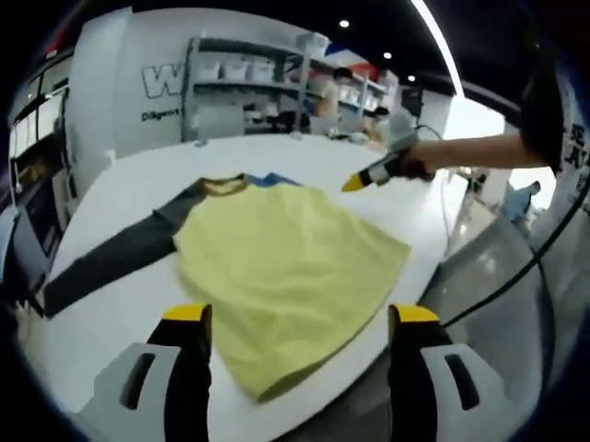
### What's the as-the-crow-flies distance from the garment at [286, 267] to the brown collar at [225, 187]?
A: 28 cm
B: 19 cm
A: 28 cm

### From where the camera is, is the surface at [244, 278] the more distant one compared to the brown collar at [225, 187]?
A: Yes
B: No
B: No

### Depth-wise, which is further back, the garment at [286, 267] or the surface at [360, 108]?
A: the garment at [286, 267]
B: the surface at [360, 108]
B: the surface at [360, 108]

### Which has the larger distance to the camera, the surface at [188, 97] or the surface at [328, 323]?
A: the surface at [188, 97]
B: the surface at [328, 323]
A: the surface at [188, 97]

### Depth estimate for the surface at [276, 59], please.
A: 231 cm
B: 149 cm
A: 231 cm

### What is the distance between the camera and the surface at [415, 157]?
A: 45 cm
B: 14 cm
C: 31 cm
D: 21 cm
C: 31 cm

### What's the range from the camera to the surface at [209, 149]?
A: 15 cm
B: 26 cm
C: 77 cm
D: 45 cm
C: 77 cm

